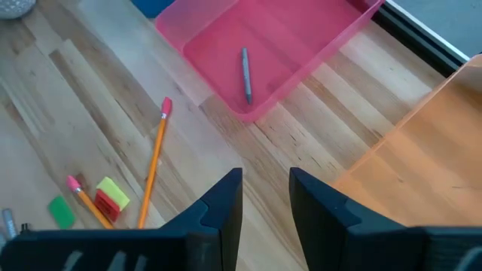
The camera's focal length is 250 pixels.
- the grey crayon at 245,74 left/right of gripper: left
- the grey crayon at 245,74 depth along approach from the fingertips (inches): 10.4
